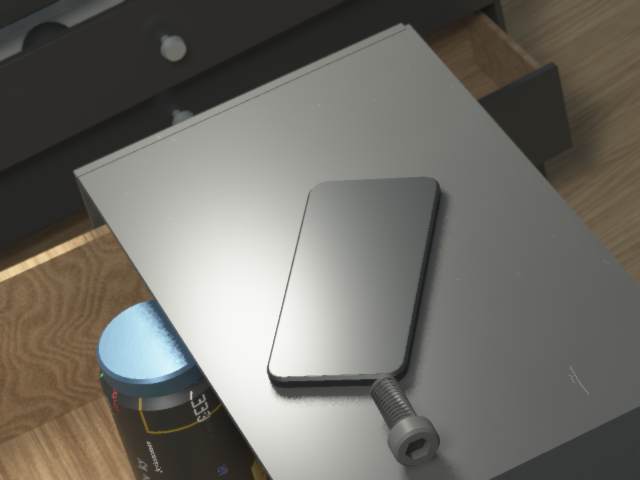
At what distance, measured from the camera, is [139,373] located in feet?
4.90

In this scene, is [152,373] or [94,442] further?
[94,442]

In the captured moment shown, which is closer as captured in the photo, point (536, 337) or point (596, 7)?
point (536, 337)

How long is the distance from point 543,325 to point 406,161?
16.5 centimetres

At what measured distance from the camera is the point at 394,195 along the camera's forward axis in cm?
152.0

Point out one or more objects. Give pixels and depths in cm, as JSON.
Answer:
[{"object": "phone", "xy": [355, 283], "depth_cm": 147.3}]

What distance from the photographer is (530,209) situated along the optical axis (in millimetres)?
1500

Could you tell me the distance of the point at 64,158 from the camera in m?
3.08

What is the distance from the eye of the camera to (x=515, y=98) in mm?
3163

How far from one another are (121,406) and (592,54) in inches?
85.85

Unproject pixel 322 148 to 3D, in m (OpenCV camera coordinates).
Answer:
(0.001, -0.053, 1.576)

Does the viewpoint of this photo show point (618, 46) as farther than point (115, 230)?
Yes

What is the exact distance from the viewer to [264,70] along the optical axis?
10.337ft

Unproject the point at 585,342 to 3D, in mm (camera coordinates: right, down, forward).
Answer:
(138, 53, 1416)

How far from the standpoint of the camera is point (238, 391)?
144.2cm

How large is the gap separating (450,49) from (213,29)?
0.45 metres

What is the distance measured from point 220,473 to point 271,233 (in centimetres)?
13.9

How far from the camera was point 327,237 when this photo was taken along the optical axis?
4.938 feet
